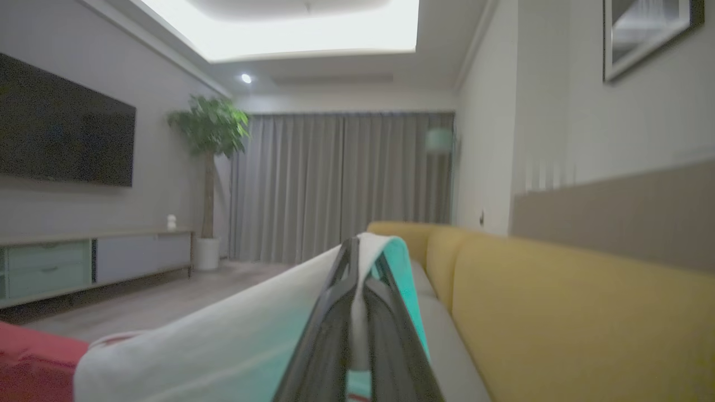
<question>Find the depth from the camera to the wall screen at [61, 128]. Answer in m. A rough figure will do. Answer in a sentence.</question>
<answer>The z-distance from the camera to the wall screen at [61, 128] is 1.75 m.</answer>
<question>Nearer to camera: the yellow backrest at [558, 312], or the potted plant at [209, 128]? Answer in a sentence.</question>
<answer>In the depth comparison of the yellow backrest at [558, 312] and the potted plant at [209, 128], the closer one is the yellow backrest.</answer>
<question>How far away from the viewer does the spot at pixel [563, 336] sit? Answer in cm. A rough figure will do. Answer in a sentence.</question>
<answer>The camera is separated from the spot at pixel [563, 336] by 43 cm.</answer>
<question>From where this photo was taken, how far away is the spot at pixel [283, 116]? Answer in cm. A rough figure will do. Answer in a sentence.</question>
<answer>The distance from the camera to the spot at pixel [283, 116] is 366 cm.</answer>
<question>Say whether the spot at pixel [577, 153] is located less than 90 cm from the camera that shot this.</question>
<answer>No</answer>
